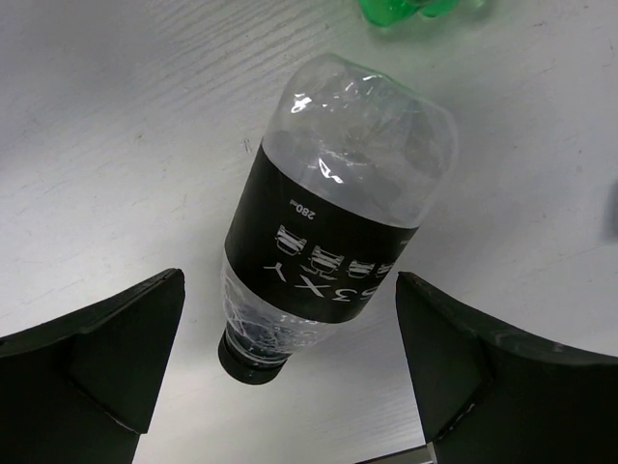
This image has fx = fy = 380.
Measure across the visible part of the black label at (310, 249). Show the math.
True size ≈ 5.5 cm
Edges: (236, 210), (378, 285)
Apparent size = √((378 − 236)² + (285 − 210)²) = 161 px
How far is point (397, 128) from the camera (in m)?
0.114
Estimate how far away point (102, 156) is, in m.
0.172
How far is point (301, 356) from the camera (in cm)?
20.8
